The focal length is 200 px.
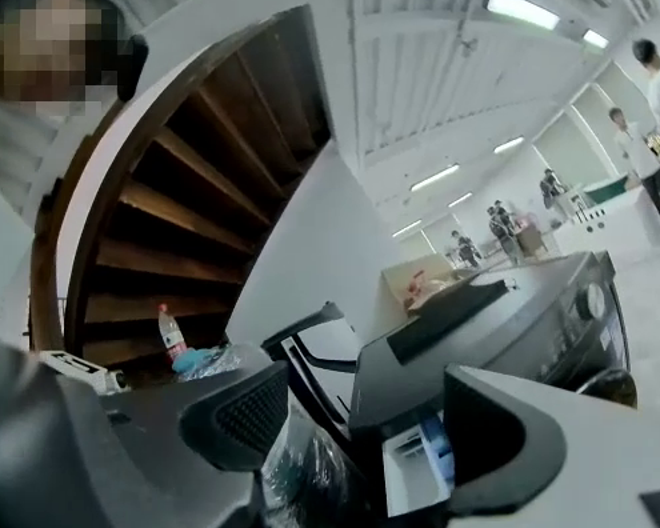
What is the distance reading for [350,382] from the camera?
1009 mm

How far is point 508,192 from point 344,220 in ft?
19.98

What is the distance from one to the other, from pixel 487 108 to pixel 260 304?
4279 mm

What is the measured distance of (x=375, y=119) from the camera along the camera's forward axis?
1.95 metres

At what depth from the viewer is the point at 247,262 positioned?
1.75 m

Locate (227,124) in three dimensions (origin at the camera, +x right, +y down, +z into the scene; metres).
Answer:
(-0.564, -0.727, 0.933)

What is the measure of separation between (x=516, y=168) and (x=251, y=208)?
6.94 meters

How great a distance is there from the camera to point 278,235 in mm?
1769

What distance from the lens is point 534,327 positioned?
0.20 meters

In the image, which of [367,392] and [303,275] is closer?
[367,392]

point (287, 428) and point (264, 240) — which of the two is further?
point (264, 240)

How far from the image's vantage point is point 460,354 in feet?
0.93

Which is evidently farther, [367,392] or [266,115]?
[266,115]

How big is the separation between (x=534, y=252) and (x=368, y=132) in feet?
13.88

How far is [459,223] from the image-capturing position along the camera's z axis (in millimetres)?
5712

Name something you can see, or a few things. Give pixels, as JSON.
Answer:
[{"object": "drawer", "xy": [412, 464]}]

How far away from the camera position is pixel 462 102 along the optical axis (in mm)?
2021

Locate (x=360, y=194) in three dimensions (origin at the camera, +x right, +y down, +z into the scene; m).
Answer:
(0.271, -0.651, 1.814)
